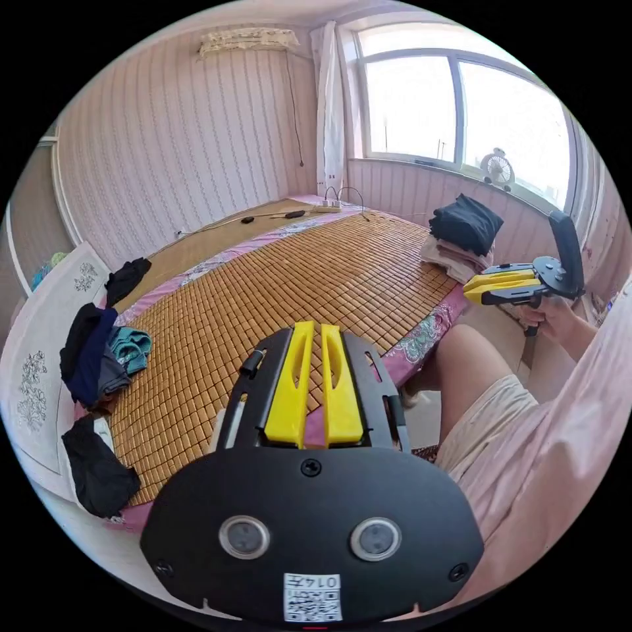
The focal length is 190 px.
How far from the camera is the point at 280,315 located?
2.207 feet

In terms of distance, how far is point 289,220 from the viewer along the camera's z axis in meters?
1.349

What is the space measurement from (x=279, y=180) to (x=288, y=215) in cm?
95.4

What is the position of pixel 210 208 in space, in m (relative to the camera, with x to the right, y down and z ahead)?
(-1.180, -1.245, 1.618)

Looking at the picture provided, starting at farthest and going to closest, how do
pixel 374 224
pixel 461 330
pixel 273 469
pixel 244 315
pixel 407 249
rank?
pixel 374 224 > pixel 407 249 > pixel 244 315 > pixel 461 330 > pixel 273 469

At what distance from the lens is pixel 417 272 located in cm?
78.6

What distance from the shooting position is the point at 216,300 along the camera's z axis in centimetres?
76.4

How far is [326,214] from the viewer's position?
137.3 centimetres

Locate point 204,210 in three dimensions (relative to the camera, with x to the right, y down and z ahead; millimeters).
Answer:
(-1244, -1208, 1590)

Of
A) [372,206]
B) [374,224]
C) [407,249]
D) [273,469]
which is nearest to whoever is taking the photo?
[273,469]

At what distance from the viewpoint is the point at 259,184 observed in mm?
1750

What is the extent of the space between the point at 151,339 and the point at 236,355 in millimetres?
499

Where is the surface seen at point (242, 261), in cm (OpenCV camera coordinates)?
(-42.8, -33.8, 97.0)

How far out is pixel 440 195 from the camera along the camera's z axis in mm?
1299

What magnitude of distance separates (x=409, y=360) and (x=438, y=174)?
1863mm

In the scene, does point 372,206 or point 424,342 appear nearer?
point 424,342

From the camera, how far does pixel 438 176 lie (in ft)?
3.929

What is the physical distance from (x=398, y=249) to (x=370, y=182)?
156.7 cm

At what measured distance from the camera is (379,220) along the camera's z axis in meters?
1.233

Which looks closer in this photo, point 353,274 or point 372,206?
point 353,274

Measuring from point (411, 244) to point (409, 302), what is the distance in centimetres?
53.9

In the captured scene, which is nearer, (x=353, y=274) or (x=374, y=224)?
(x=353, y=274)

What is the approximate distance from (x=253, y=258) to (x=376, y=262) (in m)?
0.674
